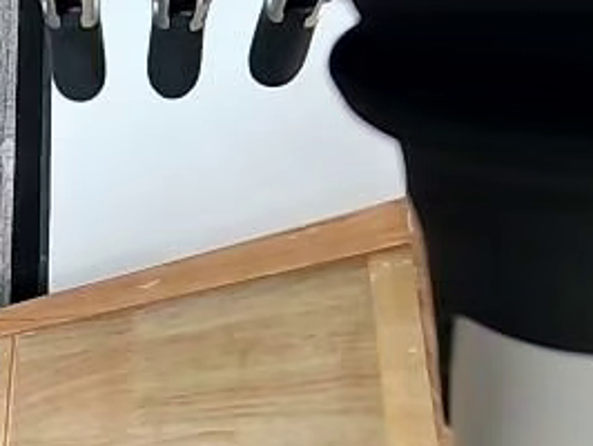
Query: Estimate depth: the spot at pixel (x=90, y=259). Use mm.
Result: 676
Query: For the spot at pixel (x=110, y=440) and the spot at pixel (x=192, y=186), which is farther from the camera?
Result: spot at pixel (x=192, y=186)
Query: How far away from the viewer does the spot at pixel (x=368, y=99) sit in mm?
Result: 67
